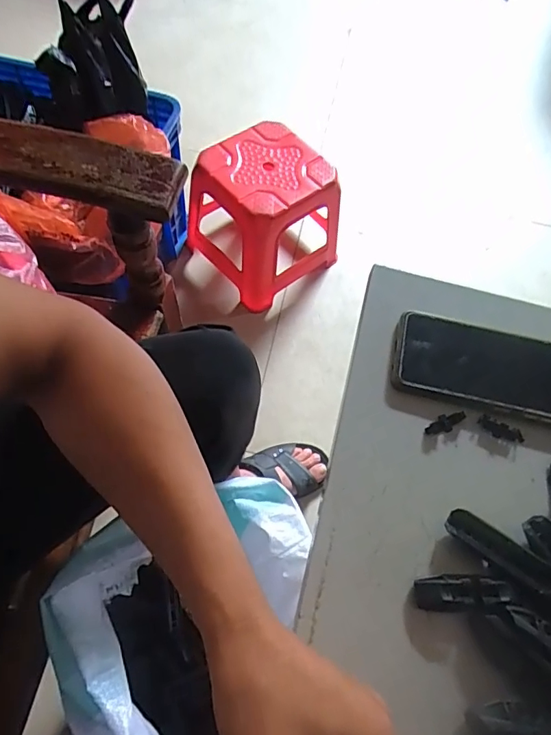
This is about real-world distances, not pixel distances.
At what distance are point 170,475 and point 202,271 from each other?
817 mm

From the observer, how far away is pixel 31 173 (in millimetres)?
524

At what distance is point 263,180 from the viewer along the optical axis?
2.977 ft

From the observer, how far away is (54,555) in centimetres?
52.4

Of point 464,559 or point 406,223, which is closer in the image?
point 464,559

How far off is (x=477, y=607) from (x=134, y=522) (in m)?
0.231

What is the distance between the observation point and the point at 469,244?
1196 millimetres

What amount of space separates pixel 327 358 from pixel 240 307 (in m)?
0.221

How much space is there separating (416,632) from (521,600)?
0.073m

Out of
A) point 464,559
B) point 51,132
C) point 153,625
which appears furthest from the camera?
point 153,625

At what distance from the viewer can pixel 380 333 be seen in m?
0.416

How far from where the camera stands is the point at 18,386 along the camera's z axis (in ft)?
1.093

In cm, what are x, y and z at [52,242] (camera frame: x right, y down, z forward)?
(-34.8, -19.5, 74.4)

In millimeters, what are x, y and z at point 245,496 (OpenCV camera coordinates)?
(-33, 144, 531)

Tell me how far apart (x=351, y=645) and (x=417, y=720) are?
0.056m

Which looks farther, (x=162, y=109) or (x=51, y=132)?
(x=162, y=109)

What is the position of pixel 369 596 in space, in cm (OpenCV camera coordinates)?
(6.4, 15.5, 32.5)

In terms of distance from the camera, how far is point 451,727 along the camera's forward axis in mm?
293

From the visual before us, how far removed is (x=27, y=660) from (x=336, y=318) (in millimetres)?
795

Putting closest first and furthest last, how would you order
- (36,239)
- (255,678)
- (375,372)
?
1. (255,678)
2. (375,372)
3. (36,239)

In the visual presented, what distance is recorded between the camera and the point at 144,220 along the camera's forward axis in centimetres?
55.8

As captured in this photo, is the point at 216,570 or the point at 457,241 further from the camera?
the point at 457,241

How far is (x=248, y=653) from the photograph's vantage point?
0.804 ft
